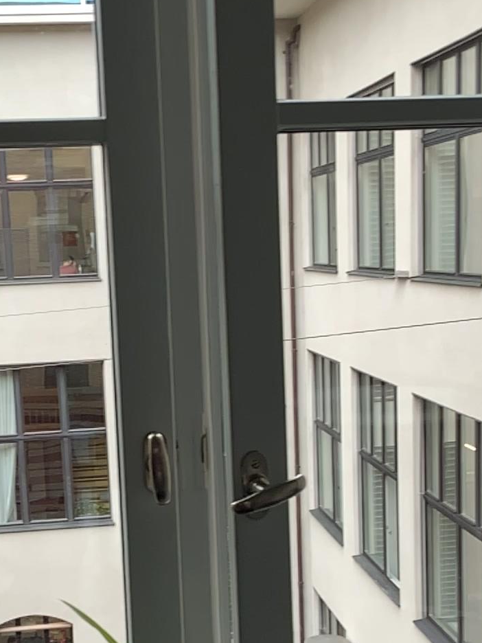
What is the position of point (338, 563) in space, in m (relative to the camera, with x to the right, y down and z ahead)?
(0.24, 0.59, 2.64)

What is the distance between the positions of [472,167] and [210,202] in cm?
215

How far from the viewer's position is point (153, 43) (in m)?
1.15

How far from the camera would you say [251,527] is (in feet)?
3.49

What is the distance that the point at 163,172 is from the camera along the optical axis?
1.16 metres

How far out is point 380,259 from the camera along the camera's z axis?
138 inches

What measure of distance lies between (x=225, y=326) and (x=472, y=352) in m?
2.14

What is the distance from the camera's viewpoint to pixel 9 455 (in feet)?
8.56

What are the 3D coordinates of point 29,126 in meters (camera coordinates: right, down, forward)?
(-0.23, -0.21, 1.18)

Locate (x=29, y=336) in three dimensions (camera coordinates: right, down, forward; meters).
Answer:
(-0.46, 0.03, 2.34)

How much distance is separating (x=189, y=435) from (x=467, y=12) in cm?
222

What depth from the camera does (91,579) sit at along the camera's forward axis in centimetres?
264

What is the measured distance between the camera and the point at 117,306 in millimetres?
1145

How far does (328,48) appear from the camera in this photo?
371cm

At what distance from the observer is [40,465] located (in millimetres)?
2638
